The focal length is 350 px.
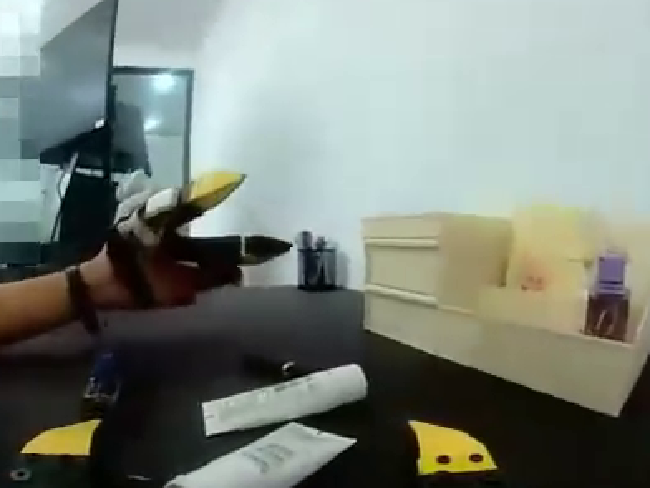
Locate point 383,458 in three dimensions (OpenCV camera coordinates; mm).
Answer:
(38, 117, 167)

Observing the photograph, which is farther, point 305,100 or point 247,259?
point 305,100

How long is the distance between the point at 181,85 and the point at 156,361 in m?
2.672

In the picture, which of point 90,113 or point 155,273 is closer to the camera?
point 155,273

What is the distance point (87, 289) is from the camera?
29.6 centimetres

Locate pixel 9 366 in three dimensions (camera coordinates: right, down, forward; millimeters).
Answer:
(-301, 117, 222)

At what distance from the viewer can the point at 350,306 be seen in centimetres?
63.3

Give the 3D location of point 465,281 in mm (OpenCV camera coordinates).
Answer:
(157, 39, 368)

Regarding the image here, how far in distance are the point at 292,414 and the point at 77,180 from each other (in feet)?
3.749

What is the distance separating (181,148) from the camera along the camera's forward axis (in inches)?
96.45

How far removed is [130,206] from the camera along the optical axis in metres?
0.325

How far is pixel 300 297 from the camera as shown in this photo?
718 mm

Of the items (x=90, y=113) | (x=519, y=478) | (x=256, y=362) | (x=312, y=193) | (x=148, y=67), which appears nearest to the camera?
(x=519, y=478)

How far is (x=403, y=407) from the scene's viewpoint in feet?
0.762

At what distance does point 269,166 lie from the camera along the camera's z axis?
48.88 inches

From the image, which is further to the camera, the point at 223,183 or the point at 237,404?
the point at 223,183

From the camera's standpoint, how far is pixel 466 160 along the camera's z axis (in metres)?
0.549

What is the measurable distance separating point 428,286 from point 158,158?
2.530 metres

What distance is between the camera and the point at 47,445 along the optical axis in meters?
0.067

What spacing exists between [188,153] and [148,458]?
8.628 ft

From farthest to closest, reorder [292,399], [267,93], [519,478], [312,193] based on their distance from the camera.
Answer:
[267,93]
[312,193]
[292,399]
[519,478]

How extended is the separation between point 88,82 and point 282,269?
0.826m

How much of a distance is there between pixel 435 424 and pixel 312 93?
3.133 feet
